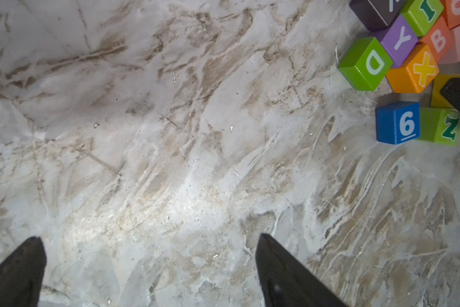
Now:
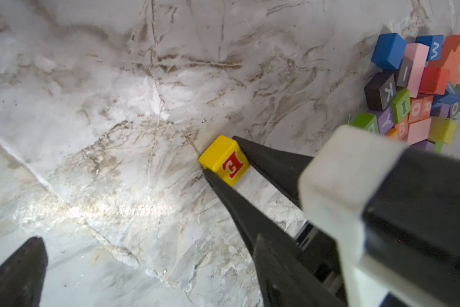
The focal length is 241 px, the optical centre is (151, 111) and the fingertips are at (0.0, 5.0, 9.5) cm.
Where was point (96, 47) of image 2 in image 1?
out of view
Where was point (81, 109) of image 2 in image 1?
out of view
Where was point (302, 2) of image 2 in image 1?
out of view
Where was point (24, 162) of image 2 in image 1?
out of view
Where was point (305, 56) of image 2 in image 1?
[224, 0]
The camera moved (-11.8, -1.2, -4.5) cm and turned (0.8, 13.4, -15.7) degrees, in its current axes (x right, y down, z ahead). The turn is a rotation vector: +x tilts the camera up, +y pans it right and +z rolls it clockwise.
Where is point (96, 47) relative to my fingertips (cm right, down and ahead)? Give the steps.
In image 1: out of view, so can't triangulate
Depth ≈ 15.2 cm
Right of the camera ≈ -3.5 cm
Down from the camera ≈ -3.8 cm
From the fingertips = (right, down, depth) − fingertips = (-3.5, -3.8, 15.2) − (0.0, 5.0, 9.5) = (-3.5, -8.8, 5.7) cm
If I closed now, would that point be between the fingertips? no
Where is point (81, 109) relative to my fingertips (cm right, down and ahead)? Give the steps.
In image 1: out of view, so can't triangulate
Depth ≈ 15.5 cm
Right of the camera = (x − centre x) × depth ÷ focal length = (81 − 151) × 15.5 ÷ 241 = -4.5 cm
Down from the camera = (y − centre y) × depth ÷ focal length = (109 − 111) × 15.5 ÷ 241 = -0.1 cm
From the fingertips = (right, down, depth) − fingertips = (-4.5, -0.1, 15.5) − (0.0, 5.0, 9.5) = (-4.5, -5.1, 6.0) cm
If I closed now, would that point be between the fingertips? no
